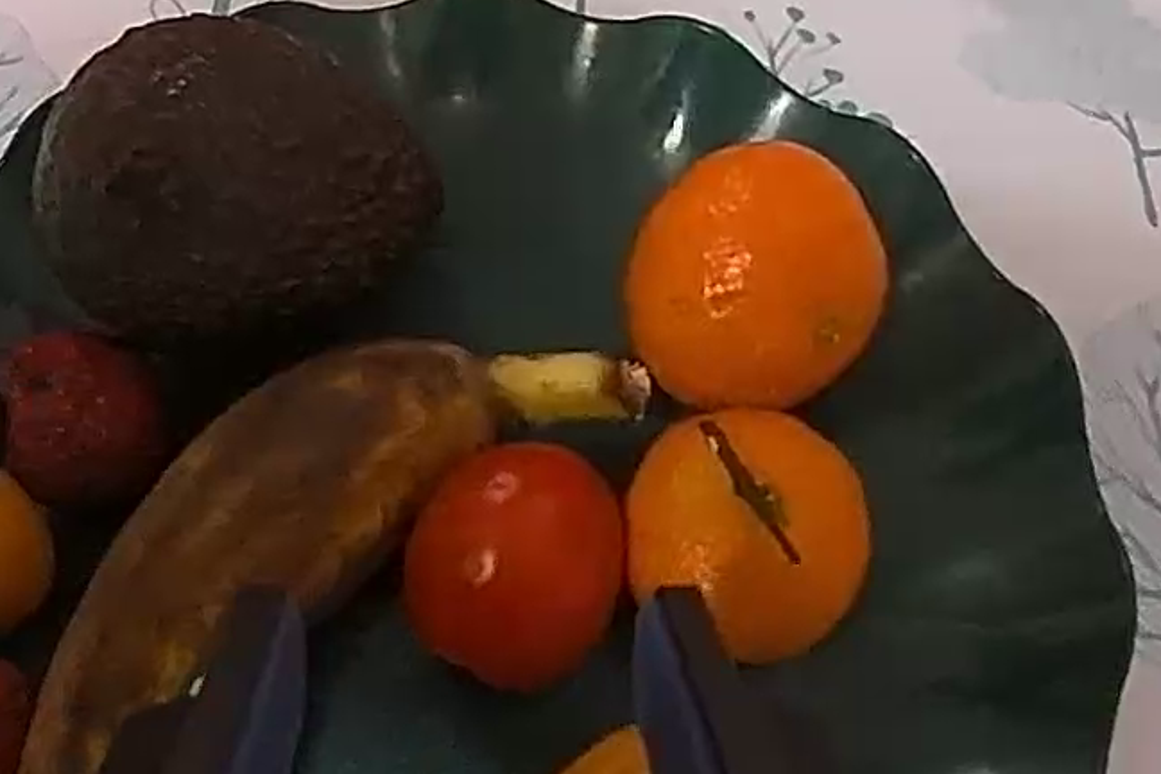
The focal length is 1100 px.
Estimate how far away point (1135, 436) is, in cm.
19.0
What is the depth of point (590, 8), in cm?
25.4
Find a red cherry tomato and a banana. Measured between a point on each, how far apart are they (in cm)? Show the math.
Red cherry tomato: at (516, 540), depth: about 15.7 cm
Banana: at (318, 468), depth: about 15.9 cm
Offset in the image plane: about 3.1 cm
Depth offset = 15.9 - 15.7 = 0.2 cm
Total distance = sqrt(offset in the image plane^2 + depth offset^2) = sqrt(3.1^2 + 0.2^2) = 3.1 cm
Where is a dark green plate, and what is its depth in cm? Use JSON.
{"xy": [964, 694], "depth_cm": 15.4}
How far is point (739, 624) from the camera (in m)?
0.152
